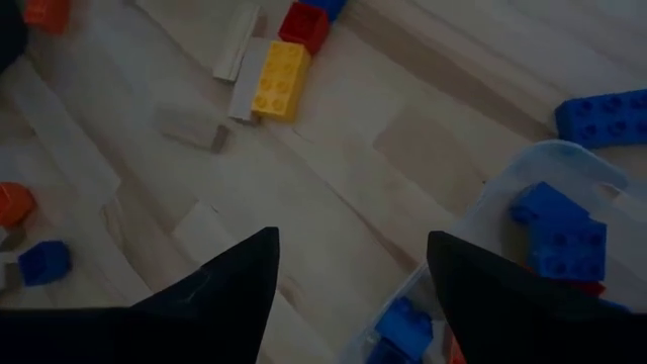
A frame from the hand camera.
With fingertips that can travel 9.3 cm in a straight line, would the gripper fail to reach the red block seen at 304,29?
Yes
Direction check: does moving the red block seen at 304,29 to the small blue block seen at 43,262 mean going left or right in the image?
left
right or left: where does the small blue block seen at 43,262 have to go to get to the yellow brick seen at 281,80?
right
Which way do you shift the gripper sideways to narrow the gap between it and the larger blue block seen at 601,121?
right
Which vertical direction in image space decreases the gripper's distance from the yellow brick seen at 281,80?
up
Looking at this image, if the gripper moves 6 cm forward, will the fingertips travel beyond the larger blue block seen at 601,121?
No
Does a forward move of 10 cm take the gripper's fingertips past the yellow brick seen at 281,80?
No
